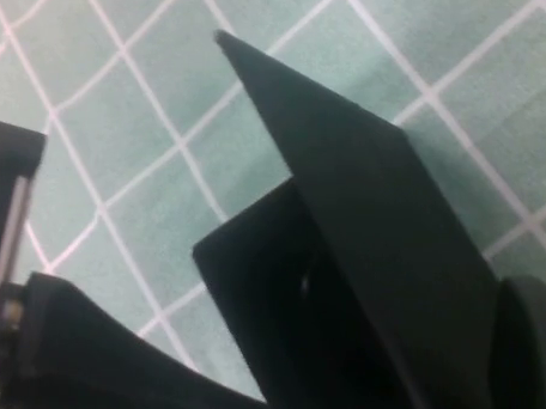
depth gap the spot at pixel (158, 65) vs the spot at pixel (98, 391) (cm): 14.7
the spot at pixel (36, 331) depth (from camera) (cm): 18.1
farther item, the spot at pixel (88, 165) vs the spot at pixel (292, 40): spot at pixel (88, 165)
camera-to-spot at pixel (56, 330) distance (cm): 18.4
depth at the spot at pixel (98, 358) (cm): 18.7
